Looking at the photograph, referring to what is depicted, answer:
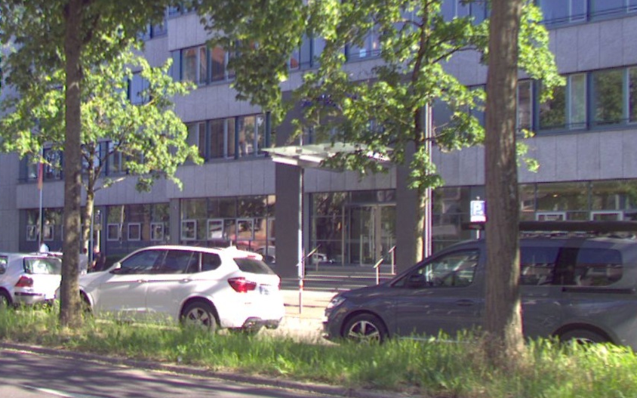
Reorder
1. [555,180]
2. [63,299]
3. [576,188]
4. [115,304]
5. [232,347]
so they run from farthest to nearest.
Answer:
[576,188]
[555,180]
[115,304]
[63,299]
[232,347]

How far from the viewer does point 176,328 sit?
449 inches

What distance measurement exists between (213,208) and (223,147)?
4.83 meters

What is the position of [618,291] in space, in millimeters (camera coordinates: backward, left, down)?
(-9762, -3384, 1058)

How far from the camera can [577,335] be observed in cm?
982

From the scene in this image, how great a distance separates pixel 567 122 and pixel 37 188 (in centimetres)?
2826

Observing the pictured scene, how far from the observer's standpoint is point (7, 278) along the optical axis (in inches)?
586

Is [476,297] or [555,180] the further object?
[555,180]

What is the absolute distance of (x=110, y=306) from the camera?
13531 mm

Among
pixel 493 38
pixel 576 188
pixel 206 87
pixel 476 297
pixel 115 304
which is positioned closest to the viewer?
pixel 493 38

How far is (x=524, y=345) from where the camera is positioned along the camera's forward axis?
8.41 m

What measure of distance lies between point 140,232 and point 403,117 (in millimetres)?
23572

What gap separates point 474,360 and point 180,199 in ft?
100

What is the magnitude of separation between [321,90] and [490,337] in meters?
15.9

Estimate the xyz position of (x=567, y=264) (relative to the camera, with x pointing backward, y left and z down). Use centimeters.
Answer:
(-1005, -293, 79)

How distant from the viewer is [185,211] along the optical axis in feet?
125

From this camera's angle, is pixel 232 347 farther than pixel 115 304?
No

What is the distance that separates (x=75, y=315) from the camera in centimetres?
1167

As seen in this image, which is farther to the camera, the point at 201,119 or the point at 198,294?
the point at 201,119

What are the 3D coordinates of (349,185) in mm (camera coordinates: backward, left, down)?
(-33239, -1150, -568)

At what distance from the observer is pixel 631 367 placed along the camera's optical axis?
843cm

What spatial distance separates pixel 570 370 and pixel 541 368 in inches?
10.7

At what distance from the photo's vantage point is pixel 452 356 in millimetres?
8605
